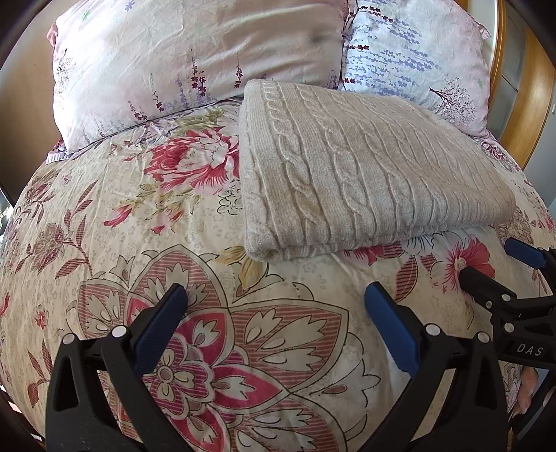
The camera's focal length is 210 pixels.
Can you see whether point column 410, row 77 or point column 324, row 203 is farther from the camera?
point column 410, row 77
please estimate depth for point column 259, row 406
Report lengths in inches. Digits only.
2.9
please estimate depth for point column 383, row 295
Report lengths in inches. Digits only.
3.6
does point column 200, row 197 exceed 8 inches in distance from the camera
No.
Camera-to-point column 148, row 305 range (inches)? Digits only.
4.1
Checking: how far is point column 215, row 204 from my camera right now (inches)? Digits only.
5.9
Based on this photo, what's the distance between point column 410, row 77 and point column 259, row 406 (inches)? Digits only.
16.8
